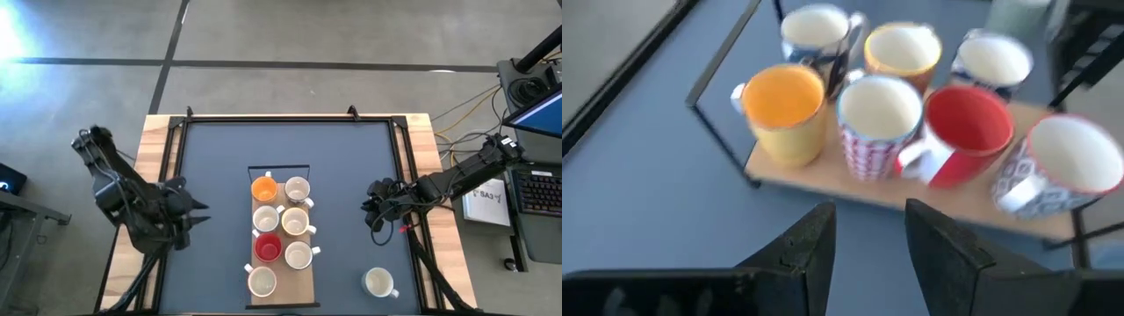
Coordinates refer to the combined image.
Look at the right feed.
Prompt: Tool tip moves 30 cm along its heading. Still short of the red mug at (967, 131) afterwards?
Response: No

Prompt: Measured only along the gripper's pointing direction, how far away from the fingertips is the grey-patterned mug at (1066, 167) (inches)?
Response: 6.5 in

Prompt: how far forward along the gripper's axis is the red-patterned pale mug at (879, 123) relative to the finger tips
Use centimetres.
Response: 18.2 cm

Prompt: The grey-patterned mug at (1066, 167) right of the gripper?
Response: Yes

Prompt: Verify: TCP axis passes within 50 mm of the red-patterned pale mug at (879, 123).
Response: Yes

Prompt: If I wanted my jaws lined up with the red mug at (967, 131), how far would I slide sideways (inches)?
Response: Right: 4.8 in

